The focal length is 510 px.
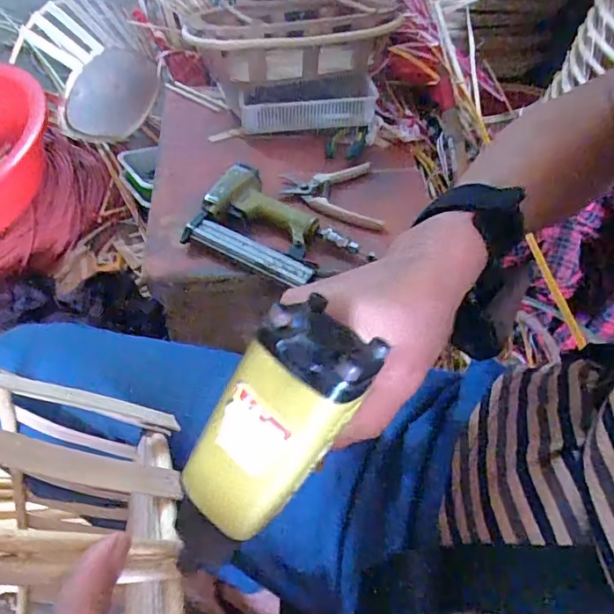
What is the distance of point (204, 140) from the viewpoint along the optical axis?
0.88m

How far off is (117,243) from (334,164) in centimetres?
48.5

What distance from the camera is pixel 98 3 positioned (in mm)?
985

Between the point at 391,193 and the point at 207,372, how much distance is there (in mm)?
515

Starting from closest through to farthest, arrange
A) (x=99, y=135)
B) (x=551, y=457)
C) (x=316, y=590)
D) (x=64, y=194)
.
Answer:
1. (x=551, y=457)
2. (x=316, y=590)
3. (x=64, y=194)
4. (x=99, y=135)

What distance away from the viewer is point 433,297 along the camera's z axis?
0.25 meters

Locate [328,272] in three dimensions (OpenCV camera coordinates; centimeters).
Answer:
(2.8, -4.7, 68.9)

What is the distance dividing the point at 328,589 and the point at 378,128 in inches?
31.78

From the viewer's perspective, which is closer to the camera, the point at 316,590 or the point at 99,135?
the point at 316,590

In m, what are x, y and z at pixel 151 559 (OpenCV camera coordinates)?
(-0.074, 0.120, 0.245)

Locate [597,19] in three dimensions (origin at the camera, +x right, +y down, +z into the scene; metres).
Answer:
(0.420, -0.417, 0.759)

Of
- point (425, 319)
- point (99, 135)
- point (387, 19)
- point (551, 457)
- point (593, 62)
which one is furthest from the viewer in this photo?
point (99, 135)

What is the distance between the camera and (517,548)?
253 millimetres

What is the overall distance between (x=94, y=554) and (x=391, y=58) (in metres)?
0.96

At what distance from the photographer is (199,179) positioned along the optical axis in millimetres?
872

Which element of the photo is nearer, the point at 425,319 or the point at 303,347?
the point at 303,347

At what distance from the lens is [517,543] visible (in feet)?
0.84

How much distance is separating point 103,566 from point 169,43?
1164 mm

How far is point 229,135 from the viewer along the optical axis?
890 mm

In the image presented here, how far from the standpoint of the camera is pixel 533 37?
143.5 centimetres

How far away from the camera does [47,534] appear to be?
216mm

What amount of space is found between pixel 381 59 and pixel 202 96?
0.35m
